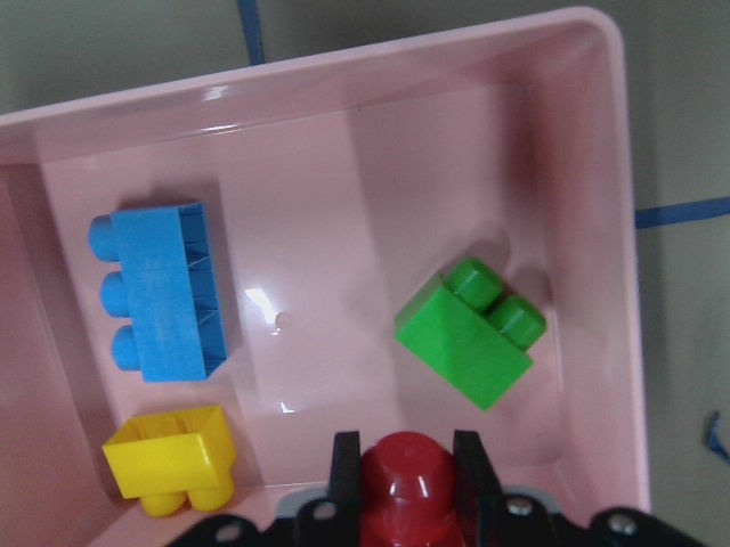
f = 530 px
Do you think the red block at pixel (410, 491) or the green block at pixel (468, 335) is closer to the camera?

the red block

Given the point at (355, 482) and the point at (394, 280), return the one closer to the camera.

the point at (355, 482)

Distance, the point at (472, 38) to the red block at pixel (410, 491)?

around 5.4 in

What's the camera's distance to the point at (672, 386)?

around 11.7 in

